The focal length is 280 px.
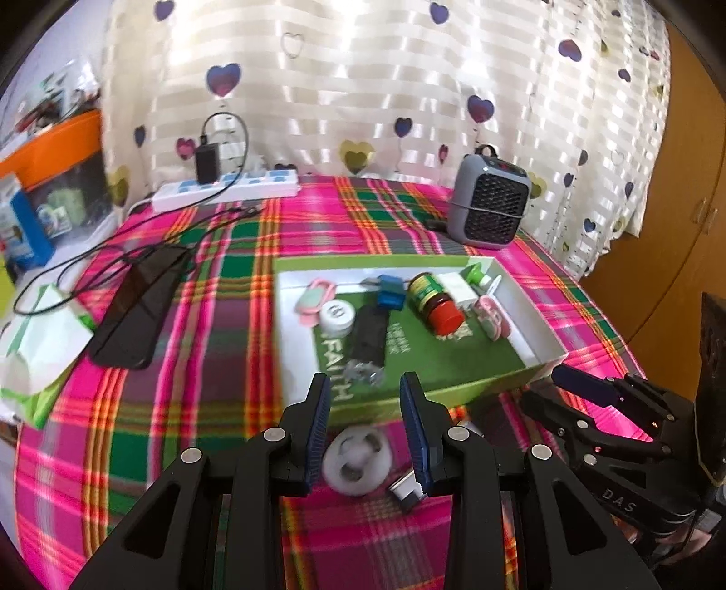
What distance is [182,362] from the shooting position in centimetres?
18.5

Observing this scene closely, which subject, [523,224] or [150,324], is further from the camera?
[523,224]

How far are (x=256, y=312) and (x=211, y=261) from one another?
99 mm

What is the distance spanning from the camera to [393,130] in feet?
1.52

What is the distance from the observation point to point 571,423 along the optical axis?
0.377ft

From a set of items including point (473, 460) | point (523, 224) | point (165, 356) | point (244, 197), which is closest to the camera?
point (473, 460)

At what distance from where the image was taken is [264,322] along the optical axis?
0.23m

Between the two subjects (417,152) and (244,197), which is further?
(417,152)

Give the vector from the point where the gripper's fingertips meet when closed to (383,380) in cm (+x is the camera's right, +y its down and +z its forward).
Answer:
(1.5, 1.6, 6.1)

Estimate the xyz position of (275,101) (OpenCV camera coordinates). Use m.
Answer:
(-0.150, -0.359, 0.370)

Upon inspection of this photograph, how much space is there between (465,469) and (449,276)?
23.7 centimetres

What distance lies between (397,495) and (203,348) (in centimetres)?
17.8

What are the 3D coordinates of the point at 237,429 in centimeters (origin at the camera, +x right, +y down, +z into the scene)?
(-8.2, 7.9, 15.9)

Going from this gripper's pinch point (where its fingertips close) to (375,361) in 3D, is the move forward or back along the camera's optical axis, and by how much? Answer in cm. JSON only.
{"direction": "forward", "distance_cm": 5.9}

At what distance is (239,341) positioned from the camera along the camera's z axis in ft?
0.69

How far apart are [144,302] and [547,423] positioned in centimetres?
33.5

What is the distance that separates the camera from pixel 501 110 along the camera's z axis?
432mm

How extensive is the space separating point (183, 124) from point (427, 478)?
587mm

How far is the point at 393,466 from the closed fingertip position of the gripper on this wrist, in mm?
75

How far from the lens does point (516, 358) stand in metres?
0.23

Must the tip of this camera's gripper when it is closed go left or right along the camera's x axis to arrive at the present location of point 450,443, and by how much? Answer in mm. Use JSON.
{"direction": "right", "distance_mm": 26}

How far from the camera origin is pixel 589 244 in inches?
27.41

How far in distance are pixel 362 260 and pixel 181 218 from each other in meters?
0.30

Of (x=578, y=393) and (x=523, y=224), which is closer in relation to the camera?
(x=578, y=393)

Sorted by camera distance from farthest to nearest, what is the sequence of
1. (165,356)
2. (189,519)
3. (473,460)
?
1. (165,356)
2. (473,460)
3. (189,519)

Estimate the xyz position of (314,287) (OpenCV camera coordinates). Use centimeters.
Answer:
(-4.0, -1.8, 23.2)

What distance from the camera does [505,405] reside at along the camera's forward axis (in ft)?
0.66
